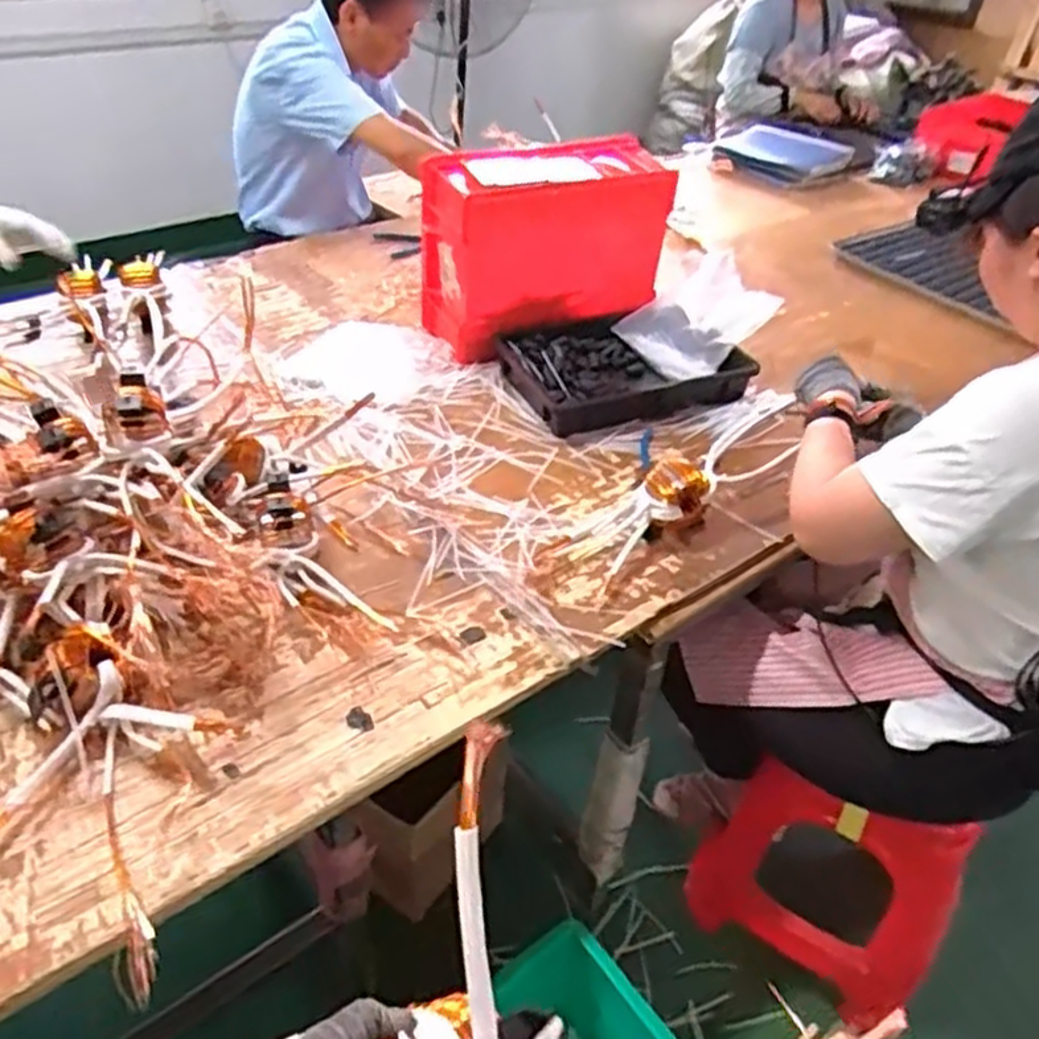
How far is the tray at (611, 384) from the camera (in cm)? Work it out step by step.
Edge pixels: (515, 391), (737, 348)
True size ≈ 35.8 cm
Size in the image = √((737 − 515)² + (391 − 348)²) = 226 px
Focal length ≈ 860 px
Distance from the camera = focal length × true size / size in the image = 860 × 35.8 / 226 = 136.2 cm
